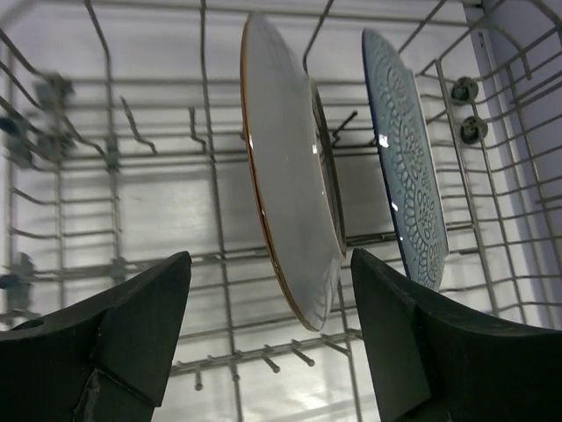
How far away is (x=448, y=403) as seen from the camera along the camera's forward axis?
0.066m

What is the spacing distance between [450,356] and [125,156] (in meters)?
0.331

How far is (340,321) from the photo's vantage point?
1.161ft

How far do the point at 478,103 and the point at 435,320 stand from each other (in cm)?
45.4

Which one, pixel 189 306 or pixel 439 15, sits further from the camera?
pixel 439 15

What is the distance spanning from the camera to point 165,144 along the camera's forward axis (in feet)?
1.126

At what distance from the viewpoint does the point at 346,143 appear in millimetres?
392

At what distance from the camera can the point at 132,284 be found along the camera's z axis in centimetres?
10.5

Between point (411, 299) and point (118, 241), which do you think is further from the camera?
point (118, 241)

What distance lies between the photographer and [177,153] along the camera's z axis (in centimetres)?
34.6

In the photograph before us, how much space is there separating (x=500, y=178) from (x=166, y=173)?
15.52 inches

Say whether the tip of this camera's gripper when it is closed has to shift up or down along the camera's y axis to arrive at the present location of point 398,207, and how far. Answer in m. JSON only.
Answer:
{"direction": "up", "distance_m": 0.022}

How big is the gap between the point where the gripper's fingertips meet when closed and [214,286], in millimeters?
198

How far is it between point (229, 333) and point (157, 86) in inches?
10.05

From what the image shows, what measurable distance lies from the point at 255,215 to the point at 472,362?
1.004ft

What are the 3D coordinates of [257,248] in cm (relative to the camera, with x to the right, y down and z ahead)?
(-2.5, 3.5, 34.9)

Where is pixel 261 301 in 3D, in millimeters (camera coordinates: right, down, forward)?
(-21, 87, 341)

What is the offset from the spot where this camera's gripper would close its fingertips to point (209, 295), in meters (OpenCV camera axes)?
(-0.064, 0.059, 0.181)

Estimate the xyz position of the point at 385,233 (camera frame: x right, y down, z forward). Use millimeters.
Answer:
(113, 22, 380)

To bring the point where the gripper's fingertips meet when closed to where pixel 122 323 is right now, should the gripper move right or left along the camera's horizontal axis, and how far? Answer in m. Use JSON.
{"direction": "left", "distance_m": 0.035}

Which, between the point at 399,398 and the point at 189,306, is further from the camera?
the point at 189,306

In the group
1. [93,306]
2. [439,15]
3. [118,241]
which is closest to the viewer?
[93,306]

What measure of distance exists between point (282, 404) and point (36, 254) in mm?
263

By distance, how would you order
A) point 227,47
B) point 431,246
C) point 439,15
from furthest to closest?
point 439,15 → point 227,47 → point 431,246

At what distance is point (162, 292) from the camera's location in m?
0.116

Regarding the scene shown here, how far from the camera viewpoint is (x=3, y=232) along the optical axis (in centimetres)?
30.1

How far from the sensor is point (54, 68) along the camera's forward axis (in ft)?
1.091
